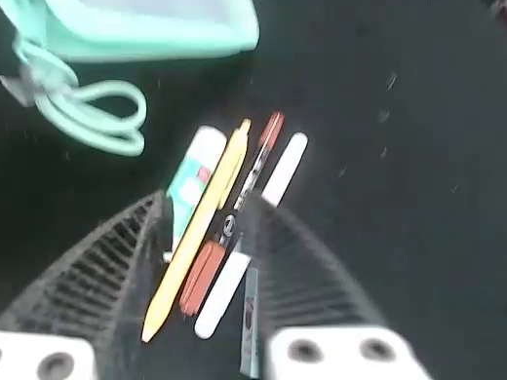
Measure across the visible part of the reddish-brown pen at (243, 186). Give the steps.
Physical span ≈ 13.9 cm
Opposite edges: (183, 313), (279, 113)
Apparent span = √((279 − 183)² + (313 − 113)²) = 222 px
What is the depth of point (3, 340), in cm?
7.5
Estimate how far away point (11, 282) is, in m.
0.224
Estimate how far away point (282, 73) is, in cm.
30.7
